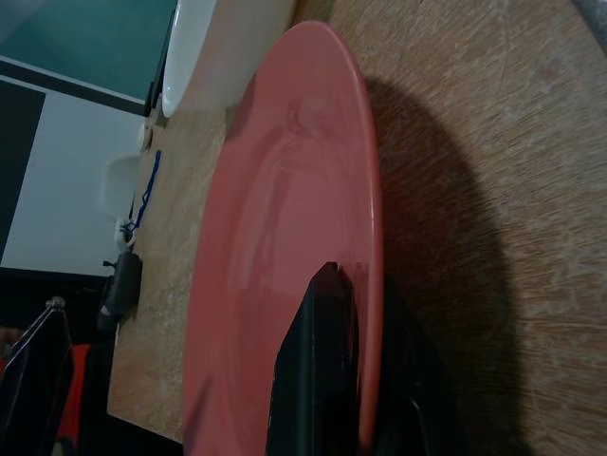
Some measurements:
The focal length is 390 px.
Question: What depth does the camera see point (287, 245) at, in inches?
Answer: 6 in.

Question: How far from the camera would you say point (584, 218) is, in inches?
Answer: 3 in.

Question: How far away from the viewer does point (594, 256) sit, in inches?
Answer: 3 in.

